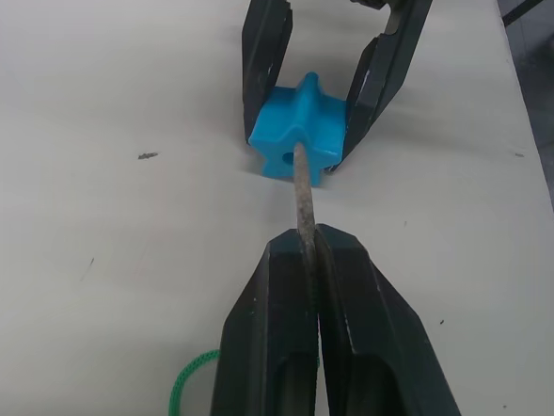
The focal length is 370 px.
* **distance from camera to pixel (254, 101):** 14.3 cm.
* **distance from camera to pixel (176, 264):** 12.9 cm.
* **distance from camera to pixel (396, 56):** 13.1 cm.
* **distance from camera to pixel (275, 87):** 15.1 cm.
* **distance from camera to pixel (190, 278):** 12.7 cm.
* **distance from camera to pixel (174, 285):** 12.5 cm.
